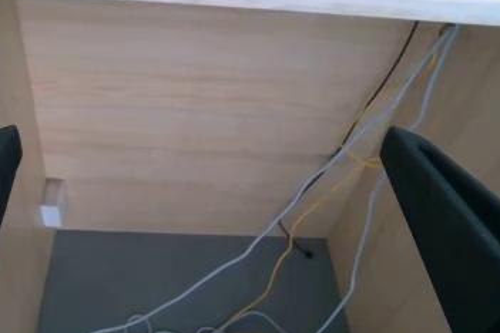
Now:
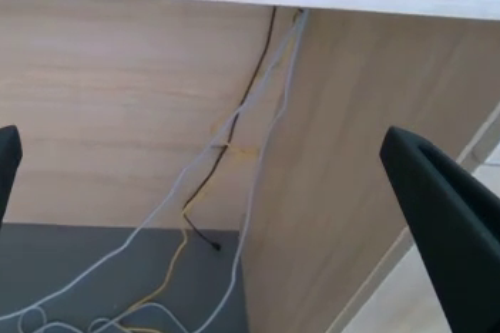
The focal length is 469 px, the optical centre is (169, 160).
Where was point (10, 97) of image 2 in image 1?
[131, 107]
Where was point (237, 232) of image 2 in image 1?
[326, 239]
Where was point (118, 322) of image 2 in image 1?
[224, 331]
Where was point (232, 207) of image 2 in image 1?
[327, 214]
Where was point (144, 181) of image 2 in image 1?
[245, 190]
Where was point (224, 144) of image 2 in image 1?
[334, 153]
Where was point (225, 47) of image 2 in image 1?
[358, 59]
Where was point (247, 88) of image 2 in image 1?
[370, 99]
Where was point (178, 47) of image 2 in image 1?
[312, 58]
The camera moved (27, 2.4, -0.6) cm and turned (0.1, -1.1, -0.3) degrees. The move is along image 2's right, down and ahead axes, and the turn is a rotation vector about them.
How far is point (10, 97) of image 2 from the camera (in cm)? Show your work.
Match in image 1: (131, 107)
Lens distortion: small
With the camera's turn undone = (131, 107) rotated by (-0.1, 1.1, 0.3) degrees = (140, 108)
Parallax in x = 140 - 10 = 130 px
Pixels from centre = 140 - 169 = -29 px
Depth = (focal length × move right - pixels from centre × move ahead) / parallax = (469 × 27 - (-29) × (-0.6)) / 130 = (12663 - 17.4) / 130 = 12645.6 / 130 = 97.3 cm
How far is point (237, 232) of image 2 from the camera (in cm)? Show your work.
Match in image 1: (326, 239)
Lens distortion: small
With the camera's turn undone = (326, 239) rotated by (-0.1, 1.1, 0.3) degrees = (336, 241)
Parallax in x = 336 - 237 = 99 px
Pixels from centre = 336 - 169 = 167 px
Depth = (focal length × move right - pixels from centre × move ahead) / parallax = (469 × 27 - 167 × (-0.6)) / 99 = (12663 - (-100.2)) / 99 = 12763.2 / 99 = 128.9 cm
